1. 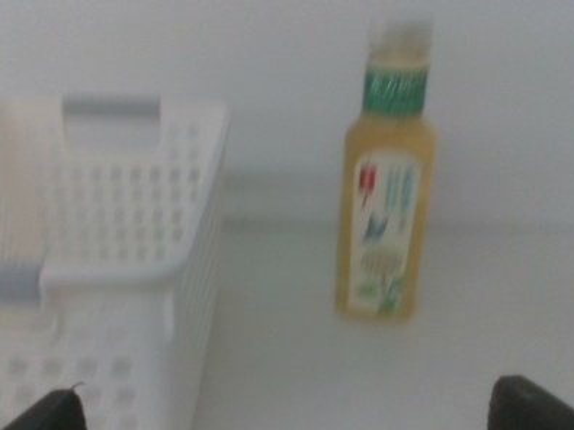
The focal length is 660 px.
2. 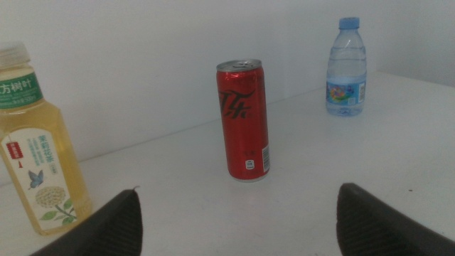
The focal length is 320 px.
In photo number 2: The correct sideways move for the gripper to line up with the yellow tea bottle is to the left.
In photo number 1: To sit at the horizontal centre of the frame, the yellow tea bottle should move left.
